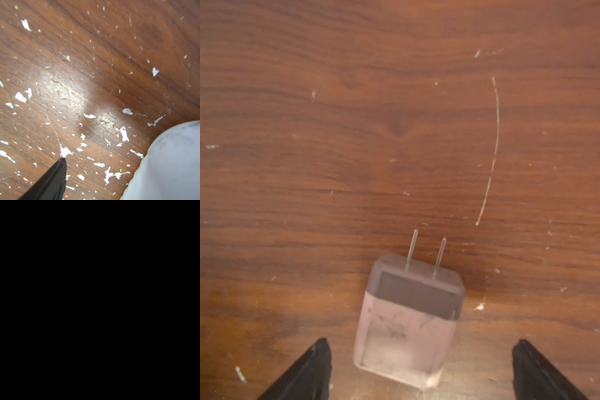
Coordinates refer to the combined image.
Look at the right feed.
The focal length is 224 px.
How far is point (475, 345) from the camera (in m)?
0.112
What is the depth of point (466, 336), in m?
0.113
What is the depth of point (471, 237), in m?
0.115
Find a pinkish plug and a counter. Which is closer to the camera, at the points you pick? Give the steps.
Pinkish plug: pixel (408, 318), depth ~ 9.3 cm
Counter: pixel (410, 103), depth ~ 11.9 cm
Comparison: 9.3 < 11.9
Closer to the camera: pinkish plug
